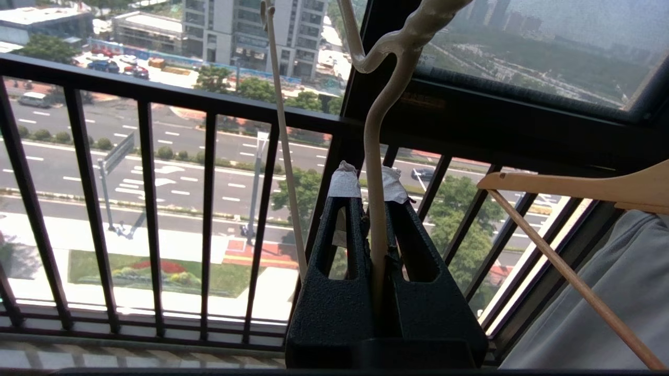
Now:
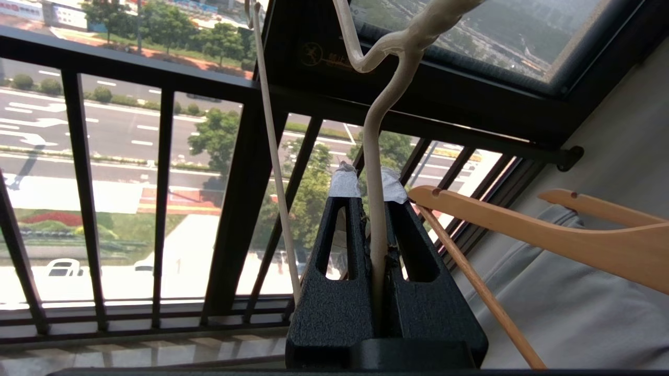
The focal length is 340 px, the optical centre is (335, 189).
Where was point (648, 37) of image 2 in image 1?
out of view
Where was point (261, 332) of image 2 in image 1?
out of view
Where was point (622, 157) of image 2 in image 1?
out of view
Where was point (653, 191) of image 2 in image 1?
out of view
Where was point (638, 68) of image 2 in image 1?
out of view
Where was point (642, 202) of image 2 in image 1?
out of view
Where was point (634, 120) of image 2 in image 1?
out of view
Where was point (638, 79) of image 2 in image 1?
out of view
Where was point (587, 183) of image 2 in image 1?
out of view
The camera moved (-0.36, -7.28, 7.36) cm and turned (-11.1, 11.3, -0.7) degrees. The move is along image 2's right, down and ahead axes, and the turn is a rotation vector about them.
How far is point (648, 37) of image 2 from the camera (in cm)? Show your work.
Match in image 1: out of view, so can't triangulate
Depth: about 70.1 cm
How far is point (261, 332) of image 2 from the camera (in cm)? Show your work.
Match in image 1: out of view, so can't triangulate
Depth: about 109.0 cm
